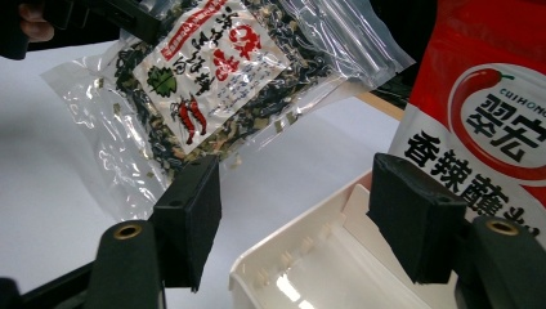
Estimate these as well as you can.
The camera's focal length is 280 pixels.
Q: What's the camera's distance to the point at (206, 252)?
A: I'd say 3.2 inches.
Q: camera to the point at (469, 85) distance pls
A: 7.3 inches from the camera.
Q: What's the range from the camera to the point at (200, 187)?
A: Roughly 3.1 inches.
Q: Depth check: which is nearer the camera, the point at (462, 251) or the point at (305, 61)?
A: The point at (462, 251) sits closer.
Q: Which is closest to the camera between the point at (40, 67) and the point at (327, 99)?
A: The point at (327, 99) is the nearer one.
